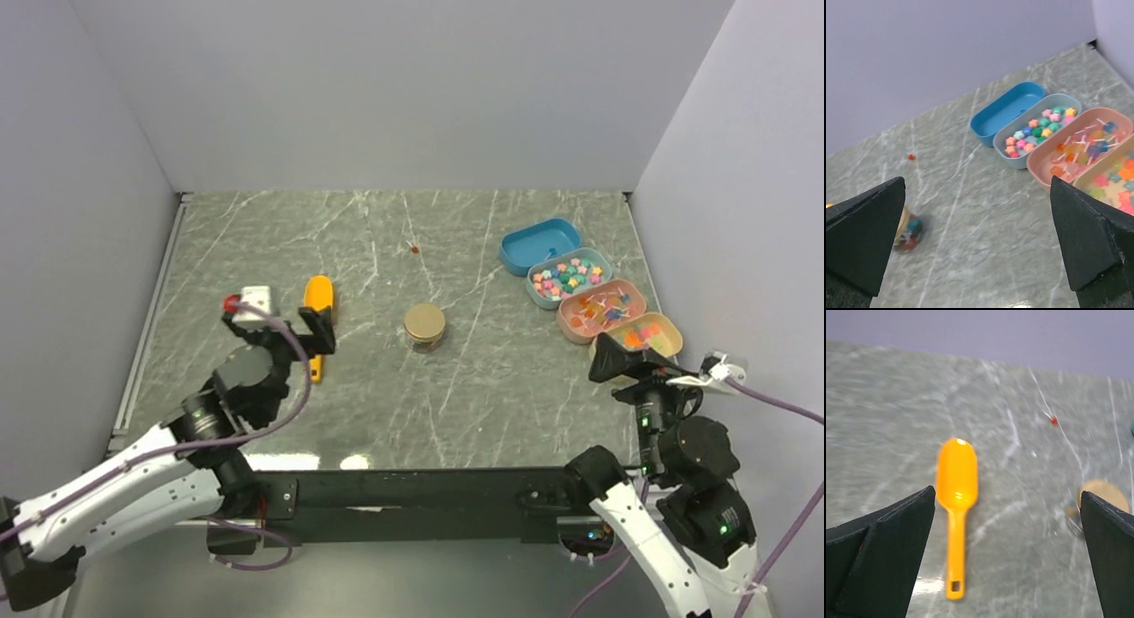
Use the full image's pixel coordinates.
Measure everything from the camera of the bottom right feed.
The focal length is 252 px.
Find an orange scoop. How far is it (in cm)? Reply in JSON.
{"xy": [957, 496], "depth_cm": 36.1}
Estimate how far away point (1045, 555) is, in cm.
38.5
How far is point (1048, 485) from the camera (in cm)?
46.0
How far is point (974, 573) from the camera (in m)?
0.347
